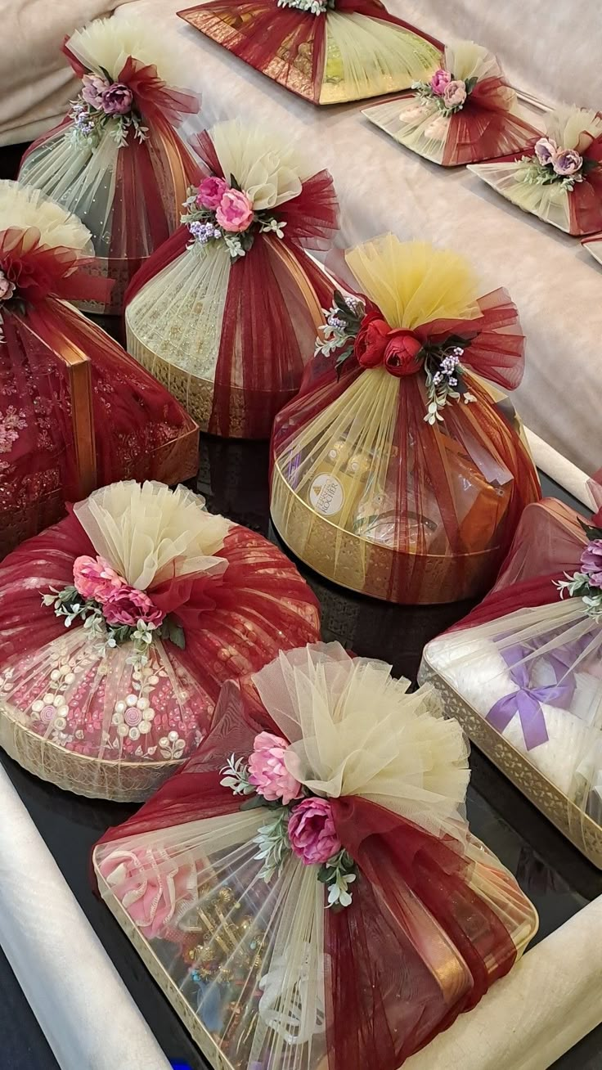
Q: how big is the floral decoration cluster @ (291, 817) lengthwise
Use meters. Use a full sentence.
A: In the real world, the longest dimension of the floral decoration cluster @ (291, 817) is about 0.17 meters.
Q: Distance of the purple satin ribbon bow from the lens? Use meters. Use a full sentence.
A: The z-distance from the camera to the purple satin ribbon bow is 1.64 meters.
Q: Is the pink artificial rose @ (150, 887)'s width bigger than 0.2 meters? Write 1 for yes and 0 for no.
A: 0
